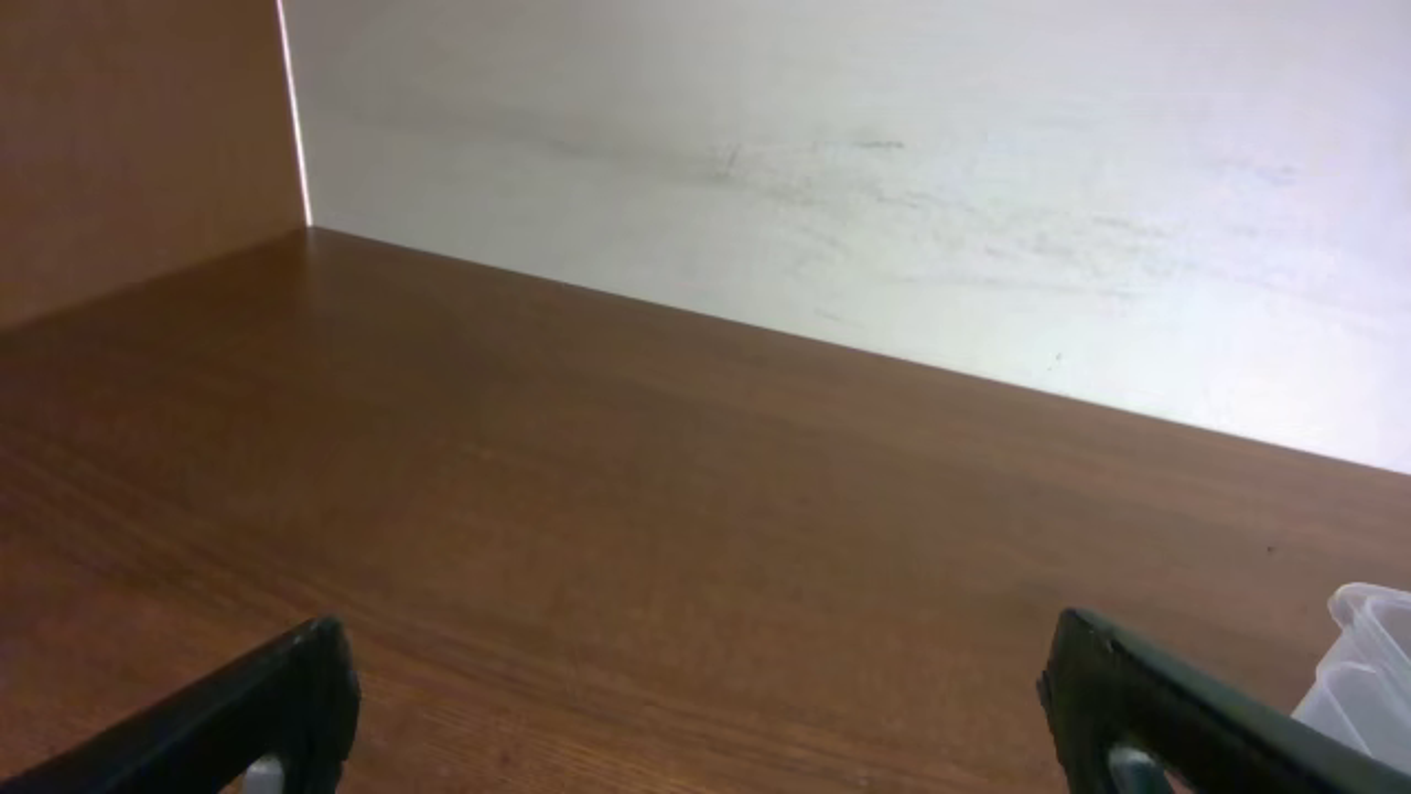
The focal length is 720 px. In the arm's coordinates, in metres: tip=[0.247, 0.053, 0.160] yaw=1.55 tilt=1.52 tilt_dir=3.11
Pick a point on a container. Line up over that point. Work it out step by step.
Container: pixel (1365, 660)
Where the gripper would land: below the image
Error right in the image ≈ 0.235 m
Error up in the image ≈ 0.097 m
Image right, in the arm's axes = (cos(yaw), sin(yaw)) = (cos(1.55), sin(1.55)) = (0.021, 1.000)
Image up, in the arm's axes = (-sin(yaw), cos(yaw)) = (-1.000, 0.021)
Move = error right · image right + error up · image up = 0.235 · (0.021, 1.000) + 0.097 · (-1.000, 0.021) = (-0.092, 0.237) m
New position = tip + move = (0.247, 0.053) + (-0.092, 0.237) = (0.155, 0.290) m
Length of the move = √((-0.092)² + 0.237²) = 0.254 m
Lined up already (within 0.02 m)? 0.254 ≥ 0.02, so no
